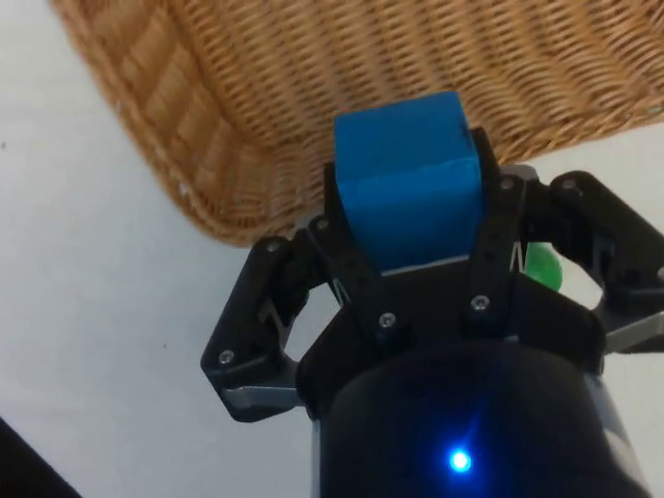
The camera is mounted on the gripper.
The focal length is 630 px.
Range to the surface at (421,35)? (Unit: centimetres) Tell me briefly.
The surface at (421,35) lies at roughly 32.8 cm from the camera.
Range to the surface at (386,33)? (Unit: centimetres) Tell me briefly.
The surface at (386,33) lies at roughly 32.8 cm from the camera.
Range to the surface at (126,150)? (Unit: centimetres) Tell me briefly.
The surface at (126,150) lies at roughly 39.1 cm from the camera.
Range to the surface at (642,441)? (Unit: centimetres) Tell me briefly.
The surface at (642,441) lies at roughly 55.0 cm from the camera.
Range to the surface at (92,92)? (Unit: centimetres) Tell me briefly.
The surface at (92,92) lies at roughly 36.9 cm from the camera.
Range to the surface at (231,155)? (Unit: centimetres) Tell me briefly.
The surface at (231,155) lies at roughly 36.0 cm from the camera.
